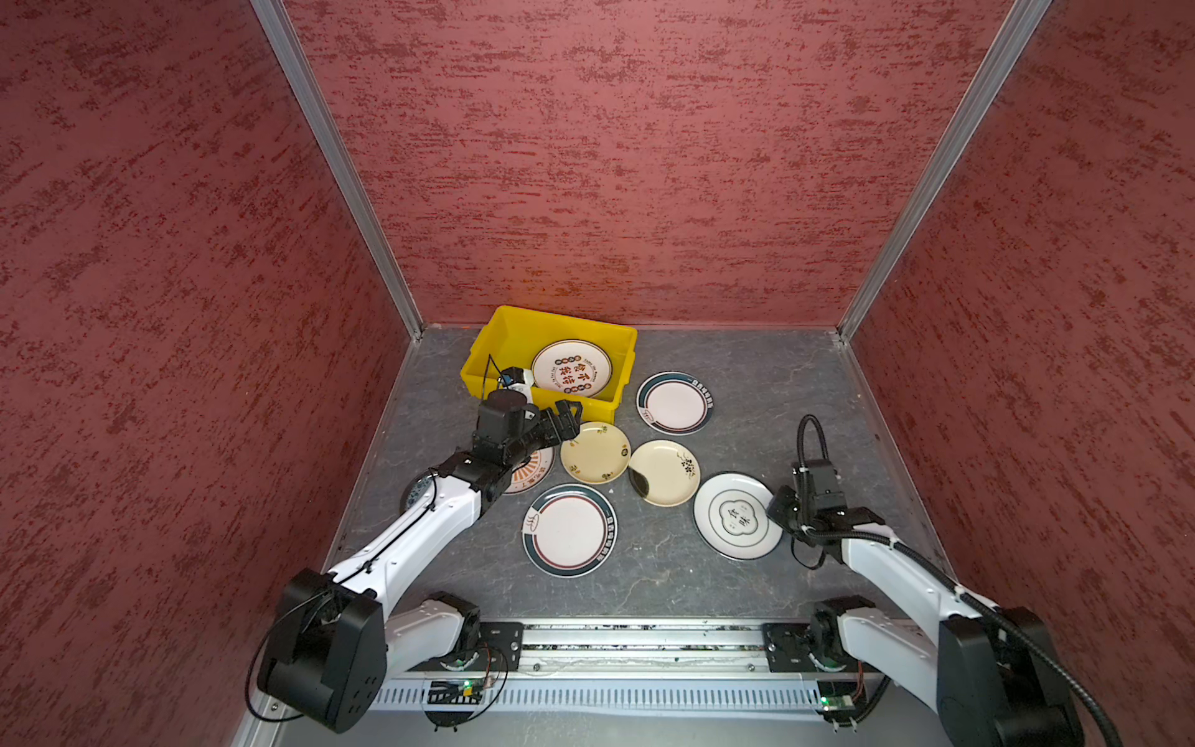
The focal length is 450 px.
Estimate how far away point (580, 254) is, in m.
1.096
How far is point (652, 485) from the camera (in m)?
0.948
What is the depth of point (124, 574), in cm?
51.9
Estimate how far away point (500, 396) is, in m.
0.661
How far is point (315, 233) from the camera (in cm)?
86.1
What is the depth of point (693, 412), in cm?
106.9
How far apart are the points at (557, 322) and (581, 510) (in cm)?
51.3
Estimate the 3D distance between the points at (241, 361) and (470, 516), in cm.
44.4
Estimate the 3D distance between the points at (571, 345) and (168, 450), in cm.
76.5
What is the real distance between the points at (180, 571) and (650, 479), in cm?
74.0
